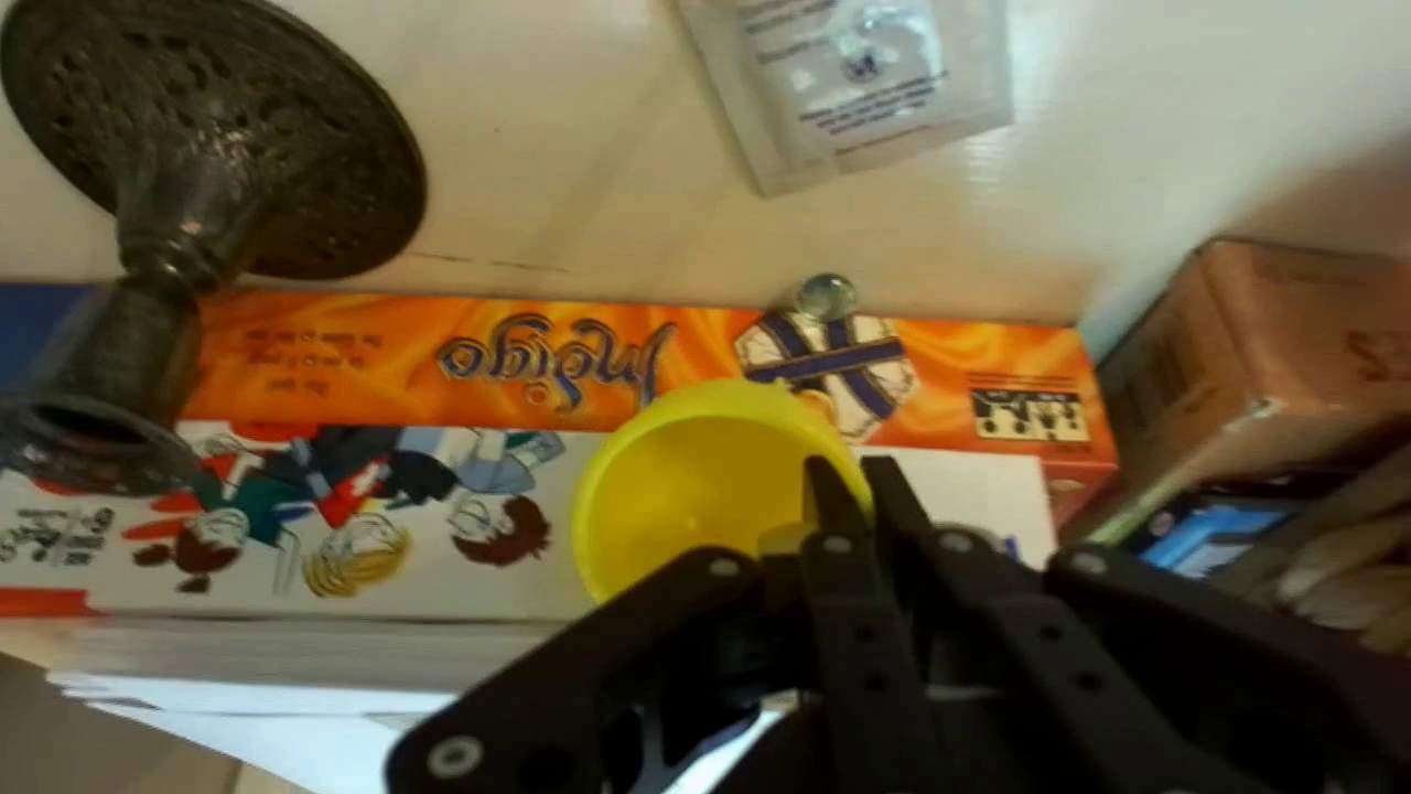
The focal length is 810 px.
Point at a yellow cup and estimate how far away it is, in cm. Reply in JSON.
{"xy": [706, 495], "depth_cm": 18.6}
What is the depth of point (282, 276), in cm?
23.4
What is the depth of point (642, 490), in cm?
18.1
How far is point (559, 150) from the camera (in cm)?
19.9
